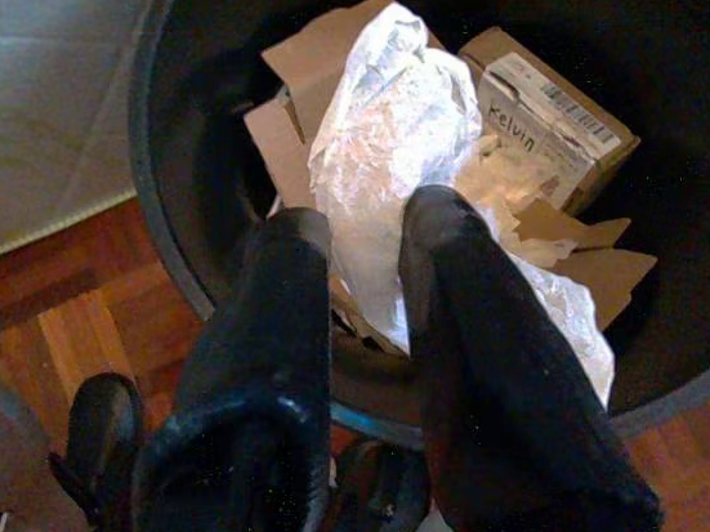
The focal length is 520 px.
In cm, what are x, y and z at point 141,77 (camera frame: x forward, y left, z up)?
(22.3, 9.3, 8.2)

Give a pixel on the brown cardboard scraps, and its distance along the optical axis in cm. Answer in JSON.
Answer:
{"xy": [285, 138], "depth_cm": 29.1}

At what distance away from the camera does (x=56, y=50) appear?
0.26 m

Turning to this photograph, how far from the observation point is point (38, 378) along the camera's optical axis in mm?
590

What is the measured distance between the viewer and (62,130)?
0.34 m

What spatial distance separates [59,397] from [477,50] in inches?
22.31

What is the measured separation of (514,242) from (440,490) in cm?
25.7

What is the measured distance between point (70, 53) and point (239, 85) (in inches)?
3.50

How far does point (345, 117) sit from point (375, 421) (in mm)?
137

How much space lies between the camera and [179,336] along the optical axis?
57.8 centimetres

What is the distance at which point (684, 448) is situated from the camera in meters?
0.50

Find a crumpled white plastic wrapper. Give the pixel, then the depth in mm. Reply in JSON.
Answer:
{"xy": [388, 116], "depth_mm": 103}

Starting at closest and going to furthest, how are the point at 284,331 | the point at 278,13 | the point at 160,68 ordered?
the point at 284,331 < the point at 160,68 < the point at 278,13

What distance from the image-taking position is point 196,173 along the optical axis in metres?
0.27

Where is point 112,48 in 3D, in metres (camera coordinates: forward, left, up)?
(0.280, 0.133, 0.119)

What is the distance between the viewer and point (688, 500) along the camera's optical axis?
0.50 metres

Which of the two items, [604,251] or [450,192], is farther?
[604,251]

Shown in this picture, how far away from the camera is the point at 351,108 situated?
10.6 centimetres

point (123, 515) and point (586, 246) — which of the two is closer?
point (586, 246)
